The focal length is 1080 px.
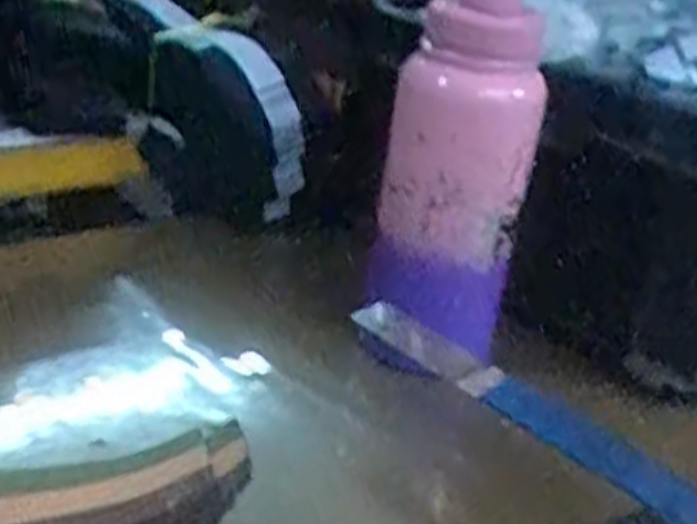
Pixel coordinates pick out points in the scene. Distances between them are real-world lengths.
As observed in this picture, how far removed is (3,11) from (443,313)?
0.39 meters

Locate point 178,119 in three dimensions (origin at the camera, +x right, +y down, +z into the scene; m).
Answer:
(-0.142, -0.119, 0.901)

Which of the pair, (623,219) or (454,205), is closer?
(454,205)

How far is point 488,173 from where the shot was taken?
666 millimetres

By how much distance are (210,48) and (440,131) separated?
10.05 inches

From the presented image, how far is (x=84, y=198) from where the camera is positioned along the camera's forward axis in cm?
91.2

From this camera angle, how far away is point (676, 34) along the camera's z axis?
2.274ft

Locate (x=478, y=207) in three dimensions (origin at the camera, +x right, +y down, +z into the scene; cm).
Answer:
(8.0, -3.3, 67.3)

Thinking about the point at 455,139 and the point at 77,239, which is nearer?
the point at 455,139

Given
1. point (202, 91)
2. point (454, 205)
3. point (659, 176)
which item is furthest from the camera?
point (202, 91)

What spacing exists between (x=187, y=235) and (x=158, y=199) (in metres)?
0.06

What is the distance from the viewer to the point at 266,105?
82.0 centimetres

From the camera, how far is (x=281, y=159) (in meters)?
0.86

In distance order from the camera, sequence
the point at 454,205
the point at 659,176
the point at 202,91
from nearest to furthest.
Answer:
the point at 454,205 → the point at 659,176 → the point at 202,91

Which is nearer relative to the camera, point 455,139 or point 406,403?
point 455,139

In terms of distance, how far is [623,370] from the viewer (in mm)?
756

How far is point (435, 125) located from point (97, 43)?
344 mm

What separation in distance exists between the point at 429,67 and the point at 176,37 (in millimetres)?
292

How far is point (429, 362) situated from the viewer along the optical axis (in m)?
0.73

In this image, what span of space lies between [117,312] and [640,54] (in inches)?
16.73

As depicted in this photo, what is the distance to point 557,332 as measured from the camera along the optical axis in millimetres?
744

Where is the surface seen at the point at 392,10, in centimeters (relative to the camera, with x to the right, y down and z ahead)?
(3.5, -20.0, 87.5)

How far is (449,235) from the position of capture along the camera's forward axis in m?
0.68
